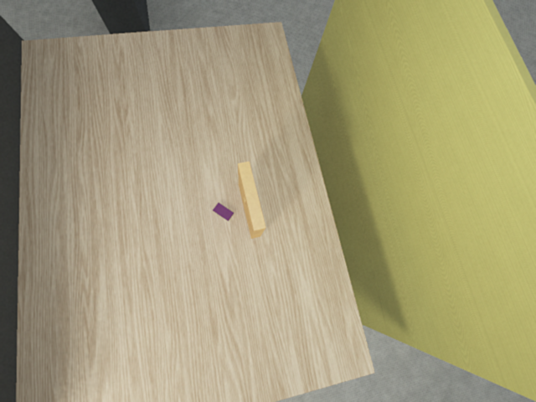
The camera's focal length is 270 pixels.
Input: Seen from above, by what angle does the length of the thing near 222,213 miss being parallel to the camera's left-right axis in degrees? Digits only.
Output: 33
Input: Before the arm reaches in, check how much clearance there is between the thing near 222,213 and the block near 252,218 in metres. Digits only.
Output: 0.036
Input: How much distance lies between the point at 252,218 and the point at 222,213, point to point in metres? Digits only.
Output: 0.207
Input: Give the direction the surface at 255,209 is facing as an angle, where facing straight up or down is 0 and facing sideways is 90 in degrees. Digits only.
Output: 0
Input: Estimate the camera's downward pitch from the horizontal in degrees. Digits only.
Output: 74
